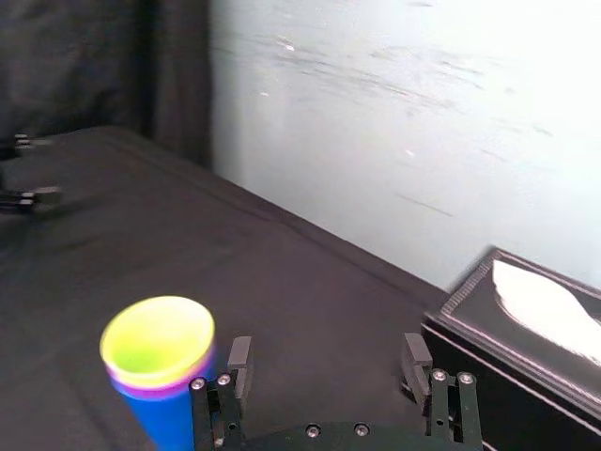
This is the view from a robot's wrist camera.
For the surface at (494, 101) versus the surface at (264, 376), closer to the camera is the surface at (264, 376).
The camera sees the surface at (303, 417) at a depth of 29.5 cm.
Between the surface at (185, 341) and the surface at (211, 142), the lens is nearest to the surface at (185, 341).
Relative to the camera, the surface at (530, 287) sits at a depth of 26.9 cm.
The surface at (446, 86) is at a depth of 58.4 cm.
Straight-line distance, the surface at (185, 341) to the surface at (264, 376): 11.1 cm.
